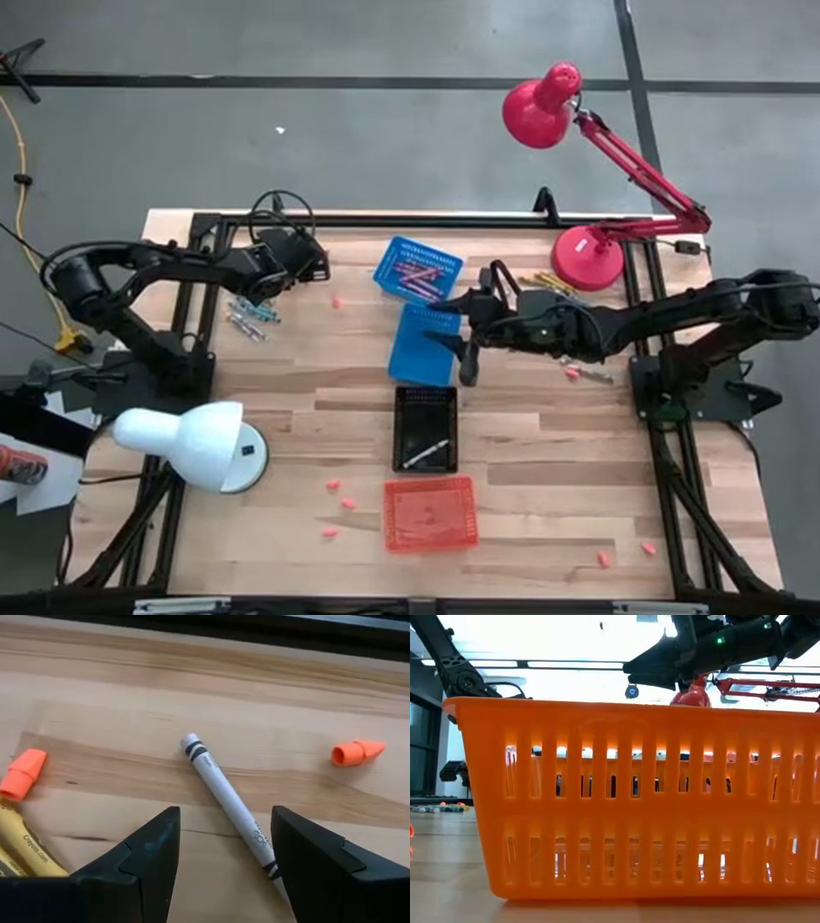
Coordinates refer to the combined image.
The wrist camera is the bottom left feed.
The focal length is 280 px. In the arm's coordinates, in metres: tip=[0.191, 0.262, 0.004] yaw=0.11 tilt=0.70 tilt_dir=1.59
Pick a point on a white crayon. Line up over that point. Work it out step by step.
White crayon: pixel (231, 804)
Where the gripper would land: (222, 826)
Offset right in the image ≈ 0.004 m
Offset up in the image ≈ 0.009 m
Image right, in the arm's axes = (cos(yaw), sin(yaw)) = (cos(0.11), sin(0.11)) = (0.994, 0.110)
Image up, in the arm's axes = (-sin(yaw), cos(yaw)) = (-0.110, 0.994)
Move = offset right × image right + offset up × image up = 0.004 × (0.994, 0.110) + 0.009 × (-0.110, 0.994) = (0.003, 0.009) m
Target = tip + move = (0.191, 0.262) + (0.003, 0.009) = (0.194, 0.271) m
Length of the move = √(0.003² + 0.009²) = 0.009 m
Lined up before the move (within 0.02 m)? 0.009 < 0.02, so yes
